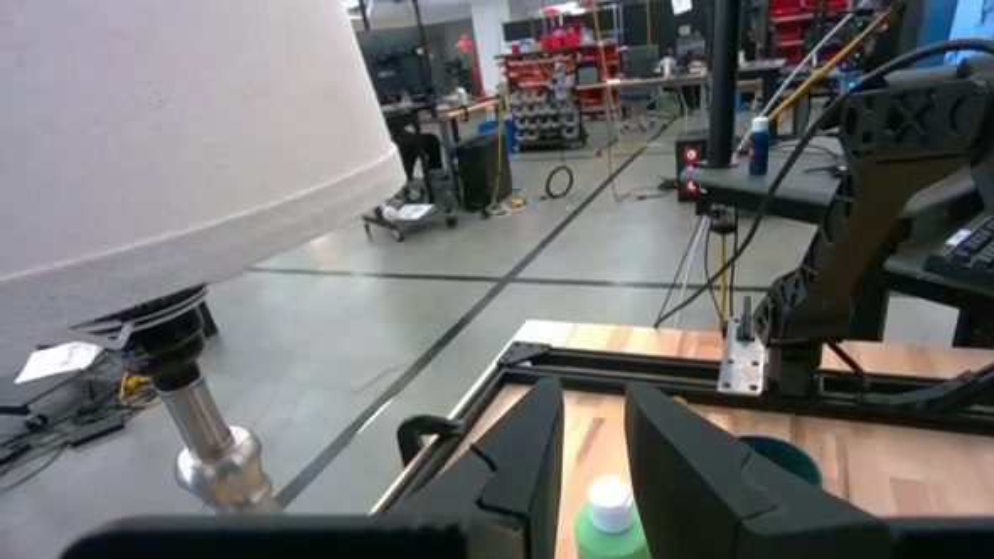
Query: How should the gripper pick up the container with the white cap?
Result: Close the fingers gently around its sides and keep it upright so it doesn't tip over.
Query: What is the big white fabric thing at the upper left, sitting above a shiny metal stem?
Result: A lampshade
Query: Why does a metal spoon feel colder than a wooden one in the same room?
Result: Metal conducts heat away from your hand faster than wood does.
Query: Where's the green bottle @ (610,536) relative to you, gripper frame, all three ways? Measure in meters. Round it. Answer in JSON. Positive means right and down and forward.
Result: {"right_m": 0.03, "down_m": 0.19, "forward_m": 0.16}
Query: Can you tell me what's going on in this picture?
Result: A gripper's black fingers point down at a green bottle with a white cap on a wooden tabletop, with a lamp on the left, a robot arm on the right and a large workshop behind.
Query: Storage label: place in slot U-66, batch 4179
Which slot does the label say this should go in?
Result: The label says it should go in slot U-66.
